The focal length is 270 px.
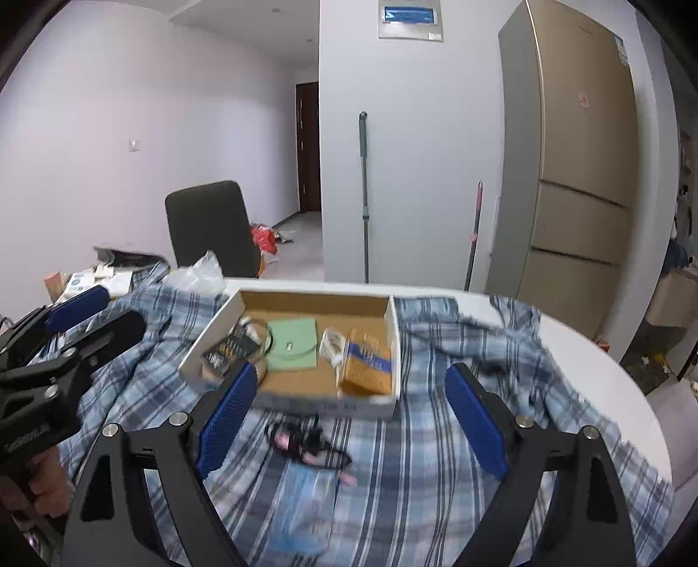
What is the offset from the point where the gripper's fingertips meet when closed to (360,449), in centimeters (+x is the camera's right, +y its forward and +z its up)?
(1.2, 9.0, -11.0)

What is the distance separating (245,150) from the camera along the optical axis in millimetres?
2463

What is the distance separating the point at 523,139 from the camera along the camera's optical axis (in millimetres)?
764

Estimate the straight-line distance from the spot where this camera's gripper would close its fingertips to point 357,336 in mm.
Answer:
180

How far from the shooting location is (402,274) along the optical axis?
1466mm

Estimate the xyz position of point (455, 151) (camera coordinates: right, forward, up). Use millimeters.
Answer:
(524, 1101, 680)

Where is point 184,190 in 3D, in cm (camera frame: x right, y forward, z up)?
(-65.8, 88.5, 40.9)

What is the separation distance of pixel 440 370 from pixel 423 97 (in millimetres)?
1271

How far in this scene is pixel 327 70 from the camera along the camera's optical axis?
3.341 ft

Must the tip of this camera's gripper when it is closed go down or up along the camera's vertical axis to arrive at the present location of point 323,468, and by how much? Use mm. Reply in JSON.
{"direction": "down", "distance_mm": 120}

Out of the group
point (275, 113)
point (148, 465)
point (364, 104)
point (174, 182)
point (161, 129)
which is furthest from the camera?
point (275, 113)

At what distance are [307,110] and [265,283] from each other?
3923mm

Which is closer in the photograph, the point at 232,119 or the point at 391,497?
the point at 391,497

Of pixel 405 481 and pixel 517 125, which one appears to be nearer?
pixel 405 481

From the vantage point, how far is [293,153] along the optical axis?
140.66 inches

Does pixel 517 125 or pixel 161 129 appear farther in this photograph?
pixel 161 129

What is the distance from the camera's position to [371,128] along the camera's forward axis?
1.140m

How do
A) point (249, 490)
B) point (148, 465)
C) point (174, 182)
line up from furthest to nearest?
point (174, 182) > point (249, 490) > point (148, 465)

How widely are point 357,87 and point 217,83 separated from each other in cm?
169.2

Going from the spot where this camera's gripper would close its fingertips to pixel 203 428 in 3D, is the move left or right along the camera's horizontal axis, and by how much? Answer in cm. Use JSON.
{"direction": "left", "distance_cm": 4.4}

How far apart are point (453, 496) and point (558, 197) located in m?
0.954

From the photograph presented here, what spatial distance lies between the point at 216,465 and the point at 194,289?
0.430m

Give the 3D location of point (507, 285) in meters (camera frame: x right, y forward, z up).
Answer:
(0.703, 1.027, 0.028)

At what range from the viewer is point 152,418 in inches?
8.71

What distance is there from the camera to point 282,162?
334.3 centimetres

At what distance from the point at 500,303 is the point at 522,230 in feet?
2.190

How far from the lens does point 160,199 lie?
1.524m
